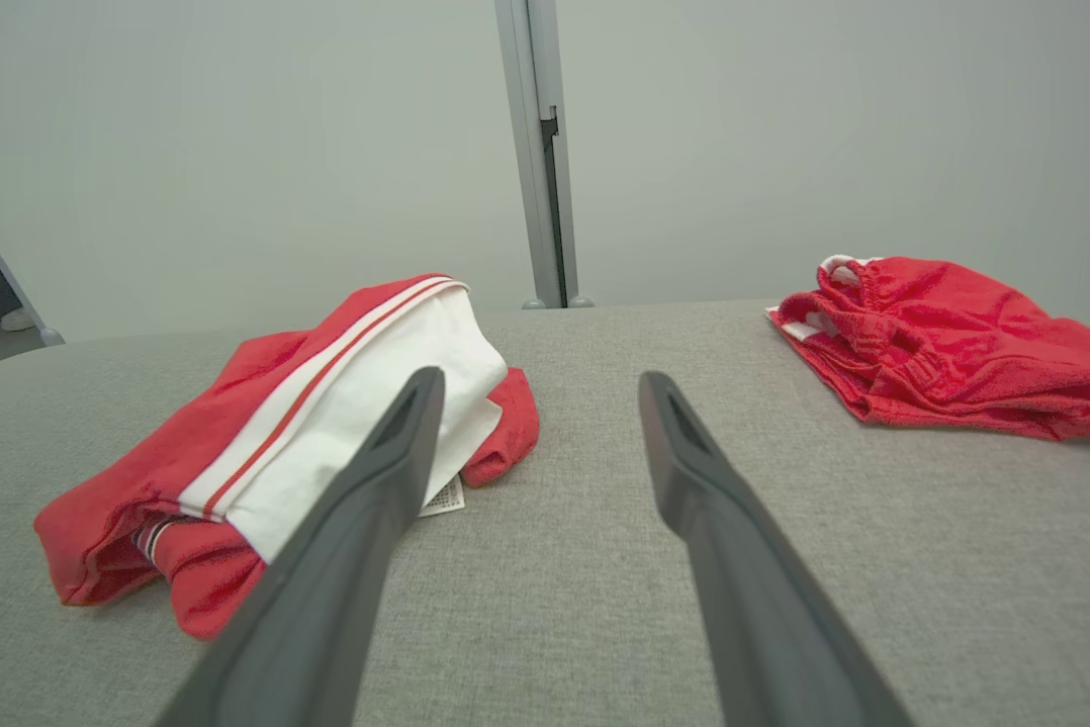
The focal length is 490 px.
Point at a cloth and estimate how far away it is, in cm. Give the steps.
Pixel: (197, 506)
Edge pixels: (55, 587), (487, 343)
Apparent size = sqrt((487 - 55)**2 + (587 - 343)**2) = 496 px
Physical size ~ 20.1 cm
Depth = focal length * physical size / apparent size = 490 * 20.1 / 496 = 19.9 cm
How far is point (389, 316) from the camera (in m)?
0.227
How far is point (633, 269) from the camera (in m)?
0.681
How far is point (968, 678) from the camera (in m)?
0.150
